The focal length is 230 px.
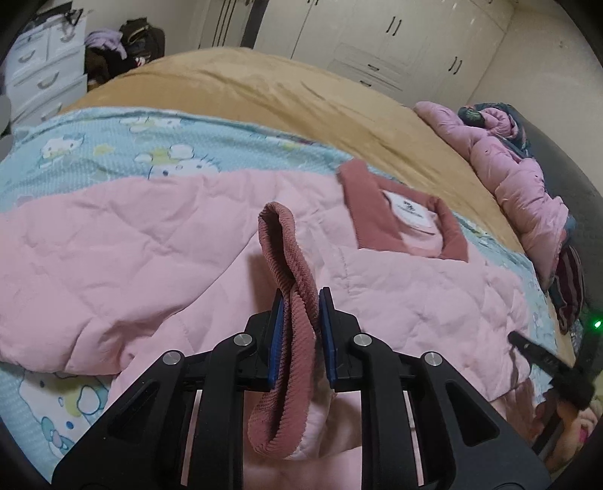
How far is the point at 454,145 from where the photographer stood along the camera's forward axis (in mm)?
999

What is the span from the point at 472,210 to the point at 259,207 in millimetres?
591

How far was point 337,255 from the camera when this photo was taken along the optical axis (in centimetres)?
19.3

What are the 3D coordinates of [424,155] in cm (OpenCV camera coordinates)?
(39.2, -27.0, 63.0)

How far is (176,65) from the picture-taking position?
0.515m

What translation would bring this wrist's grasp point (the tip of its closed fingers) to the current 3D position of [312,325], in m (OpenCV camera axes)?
(0.005, 0.005, -0.028)

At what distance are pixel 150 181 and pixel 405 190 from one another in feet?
1.134

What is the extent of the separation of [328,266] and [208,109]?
0.372m

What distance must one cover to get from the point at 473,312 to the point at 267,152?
33.0 centimetres

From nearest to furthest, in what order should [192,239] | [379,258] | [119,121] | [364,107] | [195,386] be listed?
[195,386] → [192,239] → [379,258] → [119,121] → [364,107]

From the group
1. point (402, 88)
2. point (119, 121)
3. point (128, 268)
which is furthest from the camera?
point (402, 88)

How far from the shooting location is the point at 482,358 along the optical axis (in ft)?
0.510

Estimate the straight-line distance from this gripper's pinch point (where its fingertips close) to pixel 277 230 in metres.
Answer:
0.042

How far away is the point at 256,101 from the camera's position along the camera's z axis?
0.437 meters

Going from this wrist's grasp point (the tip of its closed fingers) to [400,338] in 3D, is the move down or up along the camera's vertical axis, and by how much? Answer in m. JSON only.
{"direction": "down", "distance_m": 0.037}

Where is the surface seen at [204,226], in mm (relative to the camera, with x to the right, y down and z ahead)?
(-77, -11, 172)

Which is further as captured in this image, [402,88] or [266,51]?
[402,88]

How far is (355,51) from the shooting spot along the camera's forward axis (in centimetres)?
164.7

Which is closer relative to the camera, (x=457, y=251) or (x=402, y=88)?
(x=457, y=251)

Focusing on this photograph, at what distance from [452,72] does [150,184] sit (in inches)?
112.13

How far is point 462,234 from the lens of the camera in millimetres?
303

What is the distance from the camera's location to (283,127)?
0.387 meters

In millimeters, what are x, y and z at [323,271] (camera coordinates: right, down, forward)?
(16, 23, 175)

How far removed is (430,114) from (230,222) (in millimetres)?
1469

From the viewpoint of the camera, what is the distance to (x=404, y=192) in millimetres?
335

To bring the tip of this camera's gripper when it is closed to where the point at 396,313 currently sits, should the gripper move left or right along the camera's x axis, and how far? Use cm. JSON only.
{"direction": "right", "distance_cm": 7.3}

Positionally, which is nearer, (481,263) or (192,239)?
(192,239)
